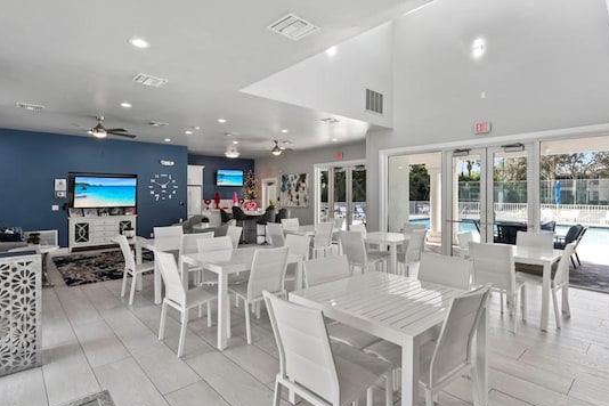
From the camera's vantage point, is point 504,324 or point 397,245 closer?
point 504,324

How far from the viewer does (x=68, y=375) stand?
267cm

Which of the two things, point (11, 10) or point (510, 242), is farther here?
point (510, 242)

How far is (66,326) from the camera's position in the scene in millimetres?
3611

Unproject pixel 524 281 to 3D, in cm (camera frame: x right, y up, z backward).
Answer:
(237, -84, -351)

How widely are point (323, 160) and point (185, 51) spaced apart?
6978 mm

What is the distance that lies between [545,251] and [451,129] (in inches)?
113

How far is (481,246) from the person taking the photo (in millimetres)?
3415

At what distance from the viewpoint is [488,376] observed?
2437 millimetres

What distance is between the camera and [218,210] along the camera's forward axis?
11.0m

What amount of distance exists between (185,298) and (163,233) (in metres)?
2.00

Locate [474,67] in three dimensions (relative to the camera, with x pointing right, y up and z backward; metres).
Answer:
(2.95, 2.34, -5.50)

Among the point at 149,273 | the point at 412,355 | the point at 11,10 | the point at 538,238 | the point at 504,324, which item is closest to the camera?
the point at 412,355

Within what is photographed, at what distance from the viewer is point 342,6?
7.90ft

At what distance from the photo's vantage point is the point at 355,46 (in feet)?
19.4

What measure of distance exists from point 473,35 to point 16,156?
31.5 ft

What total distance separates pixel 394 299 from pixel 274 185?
10.4 m

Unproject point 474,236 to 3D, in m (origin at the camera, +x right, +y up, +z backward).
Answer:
(2.97, -0.57, -5.66)

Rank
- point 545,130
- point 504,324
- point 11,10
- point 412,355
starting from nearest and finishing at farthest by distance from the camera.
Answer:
1. point 412,355
2. point 11,10
3. point 504,324
4. point 545,130

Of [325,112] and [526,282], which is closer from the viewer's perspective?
[526,282]

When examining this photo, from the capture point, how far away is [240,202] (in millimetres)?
12601

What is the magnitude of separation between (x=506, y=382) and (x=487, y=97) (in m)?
4.59

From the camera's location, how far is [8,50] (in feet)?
11.1
